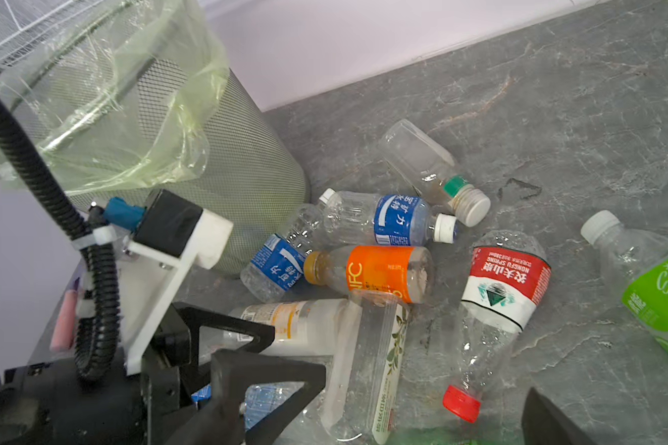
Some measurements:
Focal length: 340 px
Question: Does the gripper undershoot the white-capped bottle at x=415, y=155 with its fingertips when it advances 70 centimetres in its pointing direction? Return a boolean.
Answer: false

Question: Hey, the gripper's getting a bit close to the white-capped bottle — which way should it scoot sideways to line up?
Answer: right

